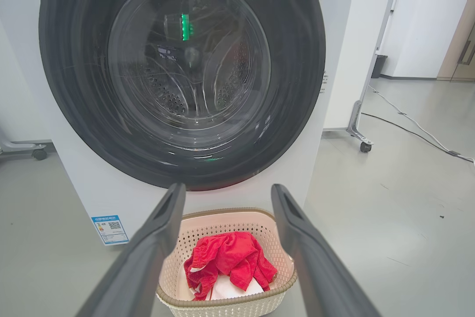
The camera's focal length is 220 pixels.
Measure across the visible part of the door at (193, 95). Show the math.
Actual span: about 46.3 cm
Edge pixels: (53, 95), (318, 95)
Apparent span = 318 - 53 = 265 px
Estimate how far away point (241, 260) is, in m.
0.467
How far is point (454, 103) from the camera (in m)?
2.023
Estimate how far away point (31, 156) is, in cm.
107.2
